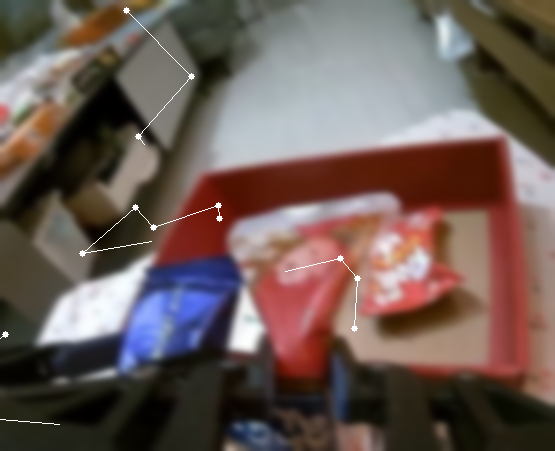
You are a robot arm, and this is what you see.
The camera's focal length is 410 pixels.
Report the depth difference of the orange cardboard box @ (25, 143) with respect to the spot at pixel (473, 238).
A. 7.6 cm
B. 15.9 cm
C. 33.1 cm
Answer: C
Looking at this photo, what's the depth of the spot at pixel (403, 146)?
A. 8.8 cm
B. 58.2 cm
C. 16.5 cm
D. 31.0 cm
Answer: D
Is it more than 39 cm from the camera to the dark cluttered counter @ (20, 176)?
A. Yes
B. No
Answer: A
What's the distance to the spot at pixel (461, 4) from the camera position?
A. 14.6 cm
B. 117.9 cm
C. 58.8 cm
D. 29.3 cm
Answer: C
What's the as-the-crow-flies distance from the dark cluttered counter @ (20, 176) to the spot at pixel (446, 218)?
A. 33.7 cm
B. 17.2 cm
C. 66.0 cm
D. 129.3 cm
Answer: C
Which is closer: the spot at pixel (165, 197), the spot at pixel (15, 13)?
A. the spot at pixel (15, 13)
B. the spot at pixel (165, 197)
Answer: B
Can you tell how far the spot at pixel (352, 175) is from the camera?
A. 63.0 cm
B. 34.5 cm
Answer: B
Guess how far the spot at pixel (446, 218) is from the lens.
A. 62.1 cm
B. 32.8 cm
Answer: B
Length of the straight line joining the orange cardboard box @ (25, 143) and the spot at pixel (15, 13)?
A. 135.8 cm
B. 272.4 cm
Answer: B
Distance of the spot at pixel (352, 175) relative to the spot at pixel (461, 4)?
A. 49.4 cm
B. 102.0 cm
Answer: A
